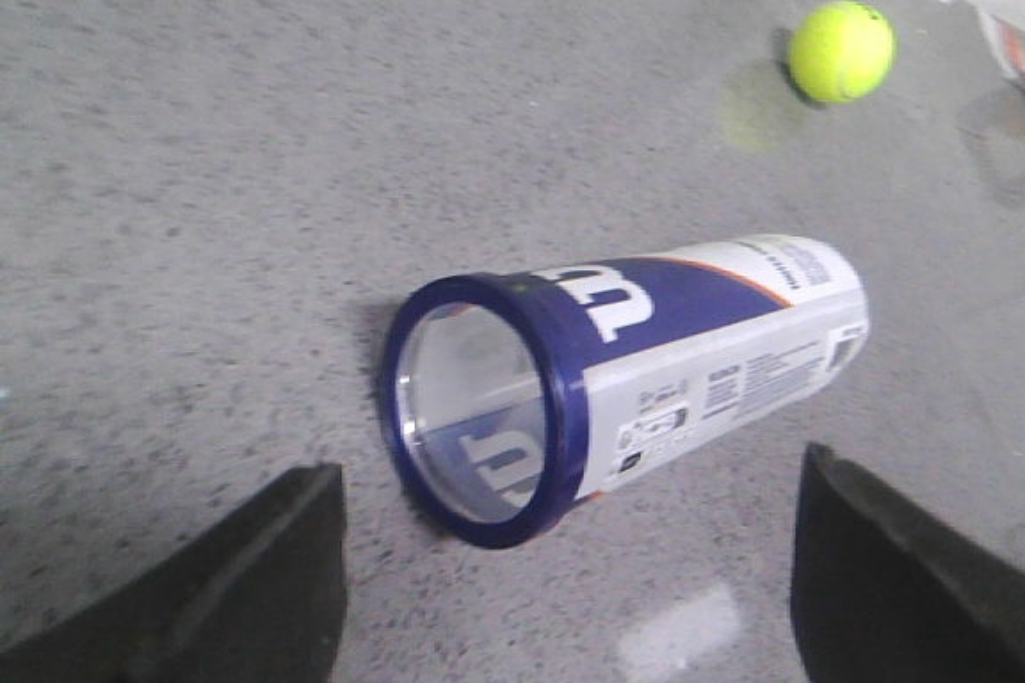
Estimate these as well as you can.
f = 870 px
Tell me if the can would slide into a 0.16 metres opening without touching the sides. Write 1 for yes and 0 for no.
Answer: 1
Depth to the can, please. Measure in m. Reply in plain English.
Answer: Roughly 0.301 metres.
Set the gripper width for the yellow-green ball: how wide is it, in m? Reply in plain English.
Answer: That'd be about 0.067 metres.
